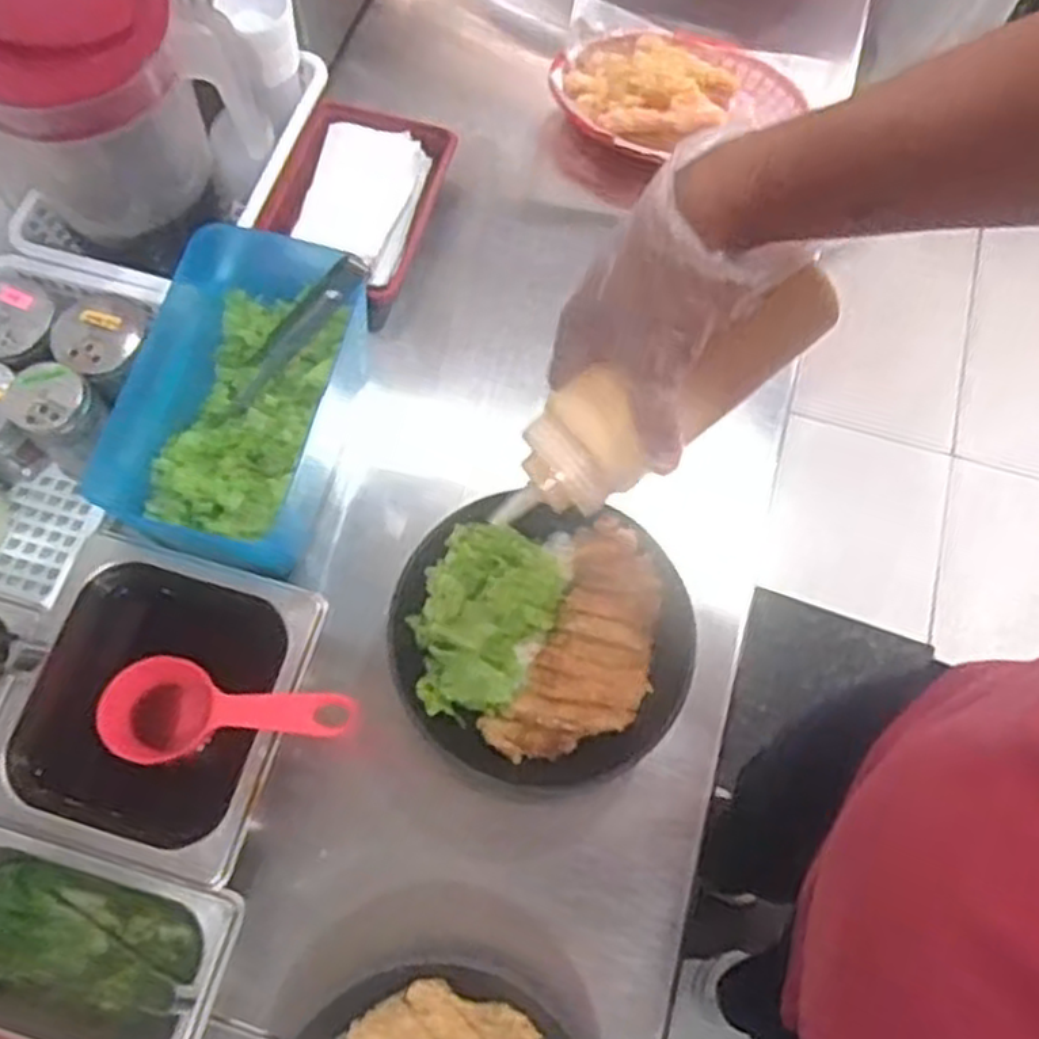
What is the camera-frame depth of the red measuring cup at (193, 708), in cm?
57.1
